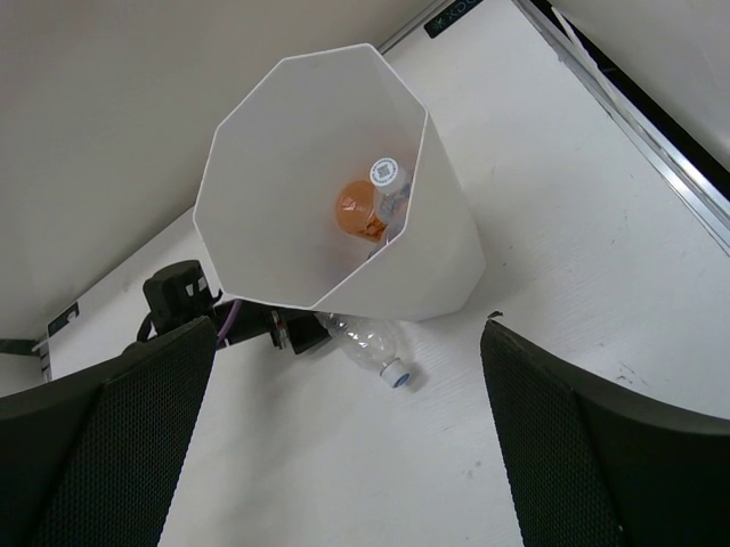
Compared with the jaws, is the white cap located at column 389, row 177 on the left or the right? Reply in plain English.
Measured against the claw, the white cap located at column 389, row 177 lies right.
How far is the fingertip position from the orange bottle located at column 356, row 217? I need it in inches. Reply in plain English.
The separation between the fingertips and the orange bottle located at column 356, row 217 measures 14.8 inches.
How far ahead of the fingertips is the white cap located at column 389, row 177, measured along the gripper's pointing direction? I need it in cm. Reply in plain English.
Ignoring sideways offset, the white cap located at column 389, row 177 is ahead of the fingertips along the gripper's axis by 25.4 centimeters.
